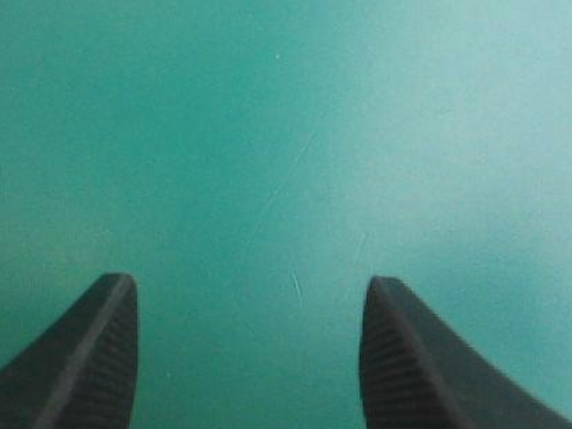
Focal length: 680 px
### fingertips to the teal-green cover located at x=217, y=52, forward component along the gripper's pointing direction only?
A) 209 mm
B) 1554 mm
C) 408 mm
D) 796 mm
A) 209 mm

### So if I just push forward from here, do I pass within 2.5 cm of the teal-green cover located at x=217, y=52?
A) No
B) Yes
B) Yes

